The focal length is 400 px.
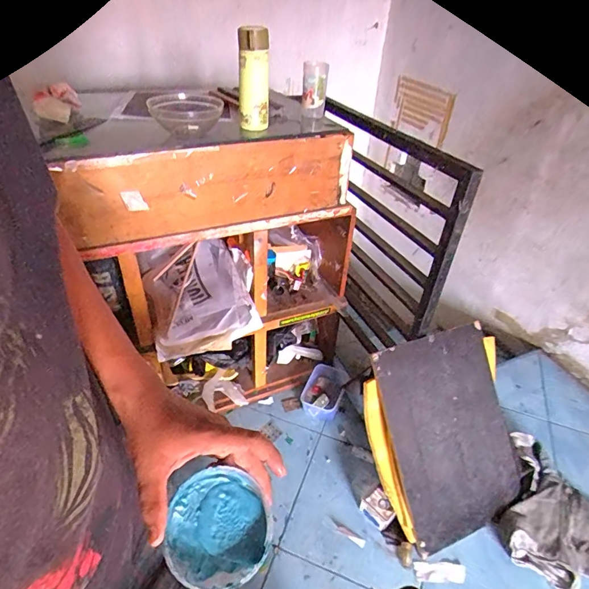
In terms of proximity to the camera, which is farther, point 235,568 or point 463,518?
point 463,518

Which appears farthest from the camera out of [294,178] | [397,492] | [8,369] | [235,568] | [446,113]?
[446,113]

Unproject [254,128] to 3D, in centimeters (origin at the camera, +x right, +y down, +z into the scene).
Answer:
(-9.8, -41.1, 100.1)

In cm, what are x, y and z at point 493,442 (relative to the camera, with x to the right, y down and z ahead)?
(60.7, 44.9, 122.9)

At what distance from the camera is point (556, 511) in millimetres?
1200

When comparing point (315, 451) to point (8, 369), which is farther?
point (315, 451)

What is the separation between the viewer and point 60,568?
247 millimetres

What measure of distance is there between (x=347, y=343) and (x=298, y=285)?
0.338 meters

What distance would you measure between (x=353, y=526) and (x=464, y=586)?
1.050ft

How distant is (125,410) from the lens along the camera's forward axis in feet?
1.172

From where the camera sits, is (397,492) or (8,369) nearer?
(8,369)

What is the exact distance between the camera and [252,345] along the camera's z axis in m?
1.425

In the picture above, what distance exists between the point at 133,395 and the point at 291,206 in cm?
79.5

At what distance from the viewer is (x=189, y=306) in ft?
4.046

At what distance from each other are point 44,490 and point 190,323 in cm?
97.1

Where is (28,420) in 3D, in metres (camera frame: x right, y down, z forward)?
(-0.157, 0.075, 0.238)

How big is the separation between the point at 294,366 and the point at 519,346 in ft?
3.714

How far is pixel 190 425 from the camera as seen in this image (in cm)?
34.6

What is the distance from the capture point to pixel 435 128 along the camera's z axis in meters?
2.254

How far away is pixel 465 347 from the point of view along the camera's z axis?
4.014 ft

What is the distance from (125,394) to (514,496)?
128.8 centimetres

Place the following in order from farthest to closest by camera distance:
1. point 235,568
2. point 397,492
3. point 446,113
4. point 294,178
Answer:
point 446,113
point 397,492
point 294,178
point 235,568

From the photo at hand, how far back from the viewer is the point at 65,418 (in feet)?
0.879
